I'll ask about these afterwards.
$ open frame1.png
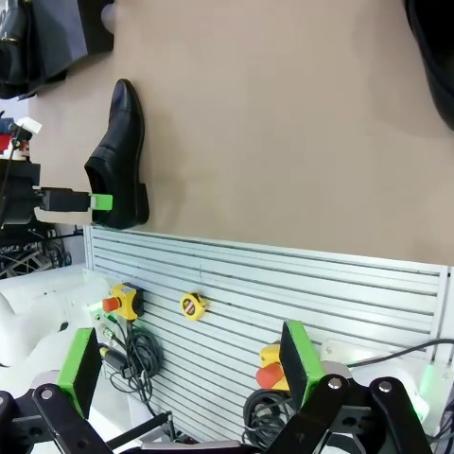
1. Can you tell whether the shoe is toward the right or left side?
Left
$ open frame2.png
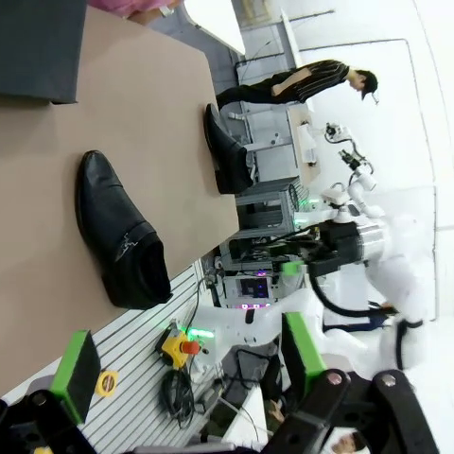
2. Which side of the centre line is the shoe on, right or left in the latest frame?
Left
